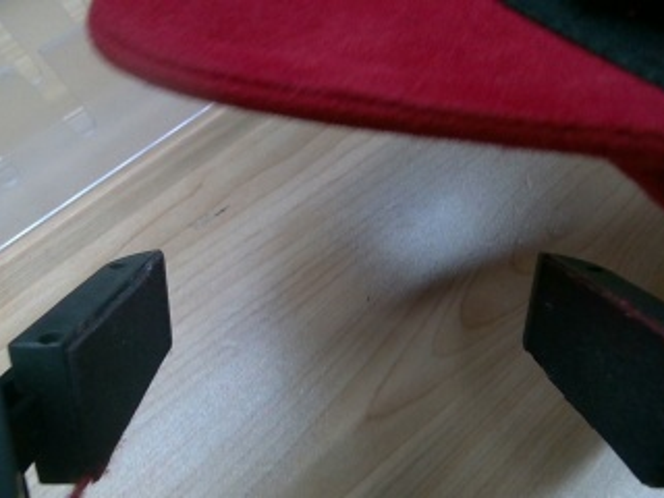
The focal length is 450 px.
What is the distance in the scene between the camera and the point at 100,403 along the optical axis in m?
0.07

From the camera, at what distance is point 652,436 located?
0.07 m

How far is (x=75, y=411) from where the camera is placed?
64 millimetres

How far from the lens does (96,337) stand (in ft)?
0.22

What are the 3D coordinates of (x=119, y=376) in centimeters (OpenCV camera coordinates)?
(-3.7, 2.2, 7.5)

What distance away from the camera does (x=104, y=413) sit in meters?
0.07

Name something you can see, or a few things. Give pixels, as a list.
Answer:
- red cap (445,71)

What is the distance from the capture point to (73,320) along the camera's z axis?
0.218 feet

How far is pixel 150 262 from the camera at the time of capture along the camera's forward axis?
87mm

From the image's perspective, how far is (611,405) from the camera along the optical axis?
8.0cm

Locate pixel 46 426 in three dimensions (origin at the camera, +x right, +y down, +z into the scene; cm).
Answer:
(-4.2, 2.6, 6.4)
